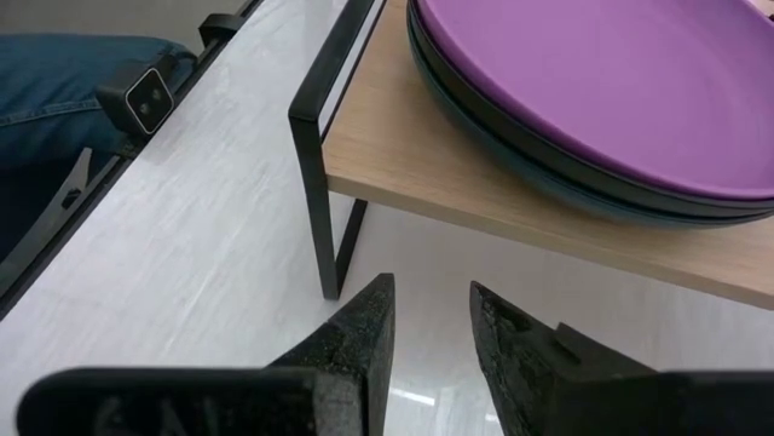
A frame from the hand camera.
Question: Identify whether the darker plate at x=531, y=153 is left or right of the gripper in the image.
Answer: right

Question: hmm, the purple plate at x=629, y=84... left of my hand or right?
Answer: right

Question: vertical offset of the darker plate at x=531, y=153 from the tool axis in the tool frame? Use cm. Just the number. Use signs: + is down.
Answer: -3

Question: What forward advance puts the fingertips level with the darker plate at x=531, y=153? Use cm. Just the number.
Answer: 4

